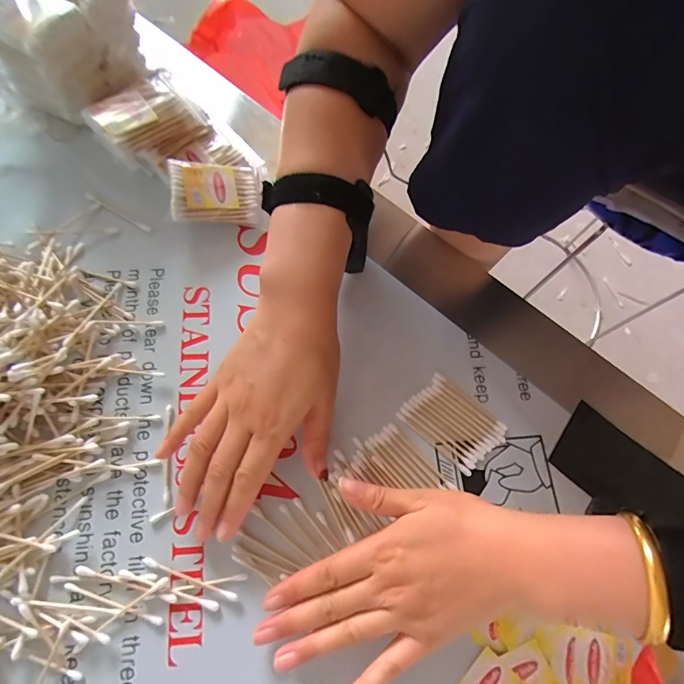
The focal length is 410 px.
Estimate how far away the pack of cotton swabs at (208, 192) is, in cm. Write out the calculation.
Endpoints: (170, 189), (261, 196)
Actual span ≈ 8.2 cm
Span in pixels = √((261 - 170)² + (196 - 189)²) = 91 px
Distance = focal length · actual span / span in pixels = 410 · 8.2 / 91 = 36.9 cm
